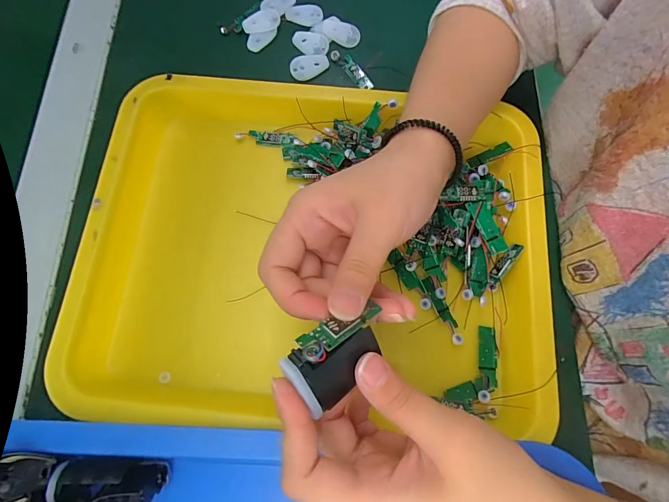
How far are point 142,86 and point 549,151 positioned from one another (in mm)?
338

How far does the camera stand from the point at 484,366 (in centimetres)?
25.8

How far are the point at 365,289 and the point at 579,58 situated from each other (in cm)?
22.3

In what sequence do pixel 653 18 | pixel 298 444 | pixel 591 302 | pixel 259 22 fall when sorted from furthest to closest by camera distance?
pixel 259 22, pixel 591 302, pixel 653 18, pixel 298 444

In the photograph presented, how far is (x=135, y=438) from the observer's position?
0.22 metres

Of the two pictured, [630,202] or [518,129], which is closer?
[630,202]

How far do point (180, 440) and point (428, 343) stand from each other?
0.17 m

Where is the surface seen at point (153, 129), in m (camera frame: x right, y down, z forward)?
(-0.147, -0.098, 0.296)

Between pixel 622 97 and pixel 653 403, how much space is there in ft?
0.65

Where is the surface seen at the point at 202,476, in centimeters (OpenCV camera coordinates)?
(-8.6, 14.7, 23.8)

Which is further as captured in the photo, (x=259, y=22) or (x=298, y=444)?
(x=259, y=22)

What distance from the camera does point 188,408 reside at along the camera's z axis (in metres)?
0.23

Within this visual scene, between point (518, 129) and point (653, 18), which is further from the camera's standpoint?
point (518, 129)

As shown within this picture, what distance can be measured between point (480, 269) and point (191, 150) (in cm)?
25.0

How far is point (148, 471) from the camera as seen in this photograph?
0.23m

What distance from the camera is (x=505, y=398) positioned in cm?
24.3

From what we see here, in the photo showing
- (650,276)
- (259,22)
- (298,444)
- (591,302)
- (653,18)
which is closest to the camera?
(298,444)

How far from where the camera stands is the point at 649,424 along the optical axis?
239 millimetres

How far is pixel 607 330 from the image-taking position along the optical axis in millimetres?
256

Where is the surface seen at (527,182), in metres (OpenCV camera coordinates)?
(0.143, -0.050, 0.270)

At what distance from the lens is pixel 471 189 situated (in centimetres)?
27.2

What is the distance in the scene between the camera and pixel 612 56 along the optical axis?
0.22 metres

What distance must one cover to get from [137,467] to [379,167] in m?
0.23
